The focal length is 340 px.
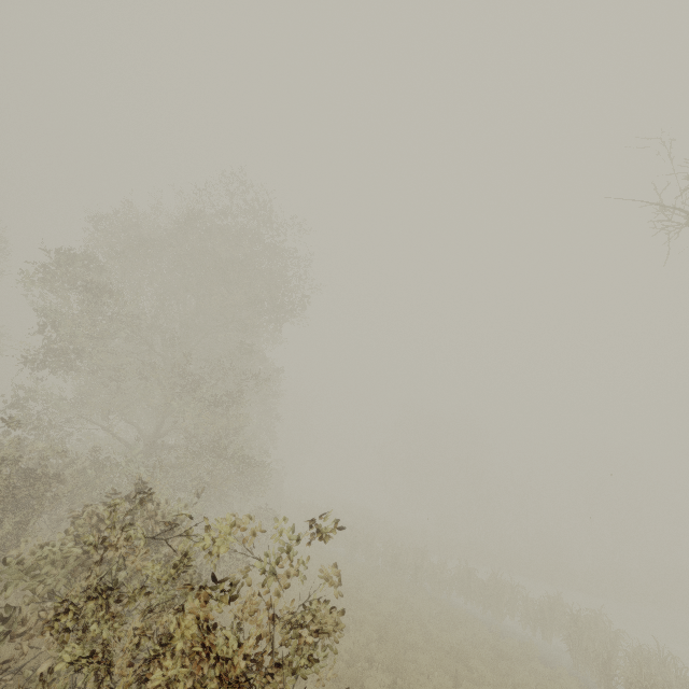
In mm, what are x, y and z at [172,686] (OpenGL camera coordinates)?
(-1420, -2827, -2850)

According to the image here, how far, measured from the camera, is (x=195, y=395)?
1502 centimetres

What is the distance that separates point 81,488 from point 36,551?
878 cm

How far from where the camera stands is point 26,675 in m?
5.75

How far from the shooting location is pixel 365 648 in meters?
9.78

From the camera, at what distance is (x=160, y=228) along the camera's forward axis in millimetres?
18578

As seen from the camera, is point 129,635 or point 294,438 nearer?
point 129,635

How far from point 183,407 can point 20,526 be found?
6.95m

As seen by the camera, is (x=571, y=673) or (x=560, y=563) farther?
(x=560, y=563)

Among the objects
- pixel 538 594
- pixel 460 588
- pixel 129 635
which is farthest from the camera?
pixel 538 594

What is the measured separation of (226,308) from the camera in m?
16.9

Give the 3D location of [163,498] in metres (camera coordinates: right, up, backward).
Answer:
(-6.43, -5.47, -12.20)

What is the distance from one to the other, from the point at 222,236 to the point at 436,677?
693 inches

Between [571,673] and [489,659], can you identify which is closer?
[489,659]

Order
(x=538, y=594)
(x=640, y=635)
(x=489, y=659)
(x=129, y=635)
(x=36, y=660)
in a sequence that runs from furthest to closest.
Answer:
(x=538, y=594) > (x=640, y=635) > (x=489, y=659) > (x=36, y=660) > (x=129, y=635)

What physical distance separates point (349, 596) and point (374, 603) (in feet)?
3.85

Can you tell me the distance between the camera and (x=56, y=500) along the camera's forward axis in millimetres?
9859

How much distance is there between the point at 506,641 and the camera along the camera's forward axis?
1331 cm

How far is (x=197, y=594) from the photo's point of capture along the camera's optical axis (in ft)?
8.04

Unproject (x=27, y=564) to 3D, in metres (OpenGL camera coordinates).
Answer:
(-5.29, -3.67, -5.75)

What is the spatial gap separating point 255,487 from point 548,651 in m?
15.0
